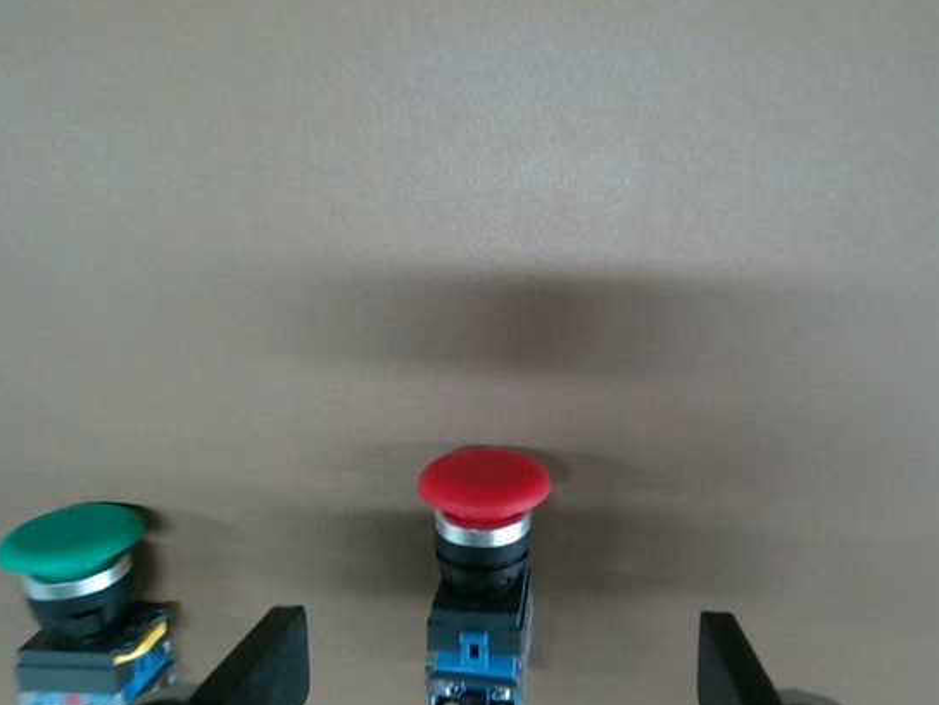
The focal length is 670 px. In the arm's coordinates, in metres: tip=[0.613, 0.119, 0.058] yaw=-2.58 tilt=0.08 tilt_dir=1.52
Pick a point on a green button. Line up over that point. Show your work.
Green button: at (68, 545)
Where the gripper would land: (520, 565)
Gap right in the image ≈ -0.142 m
Gap up in the image ≈ 0.003 m
Image right, in the arm's axes = (cos(yaw), sin(yaw)) = (cos(-2.58), sin(-2.58)) = (-0.846, -0.533)
Image up, in the arm's axes = (-sin(yaw), cos(yaw)) = (0.533, -0.846)
Move = gap right × image right + gap up × image up = -0.142 × (-0.846, -0.533) + 0.003 × (0.533, -0.846) = (0.122, 0.073) m
New position = tip + move = (0.613, 0.119) + (0.122, 0.073) = (0.735, 0.192) m
Length of the move = √(0.122² + 0.073²) = 0.142 m
Lined up to begin with (within 0.02 m)? 0.142 ≥ 0.02, so no
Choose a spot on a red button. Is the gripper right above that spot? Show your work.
Red button: at (482, 486)
Where the gripper would land: (520, 565)
Gap right in the image ≈ -0.011 m
Gap up in the image ≈ 0.024 m
Image right, in the arm's axes = (cos(yaw), sin(yaw)) = (cos(-2.58), sin(-2.58)) = (-0.846, -0.533)
Image up, in the arm's axes = (-sin(yaw), cos(yaw)) = (0.533, -0.846)
Move = gap right × image right + gap up × image up = -0.011 × (-0.846, -0.533) + 0.024 × (0.533, -0.846) = (0.022, -0.014) m
New position = tip + move = (0.613, 0.119) + (0.022, -0.014) = (0.635, 0.105) m
Length of the move = √(0.022² + (-0.014)²) = 0.026 m
Lined up (within 0.02 m)? 0.026 ≥ 0.02, so no
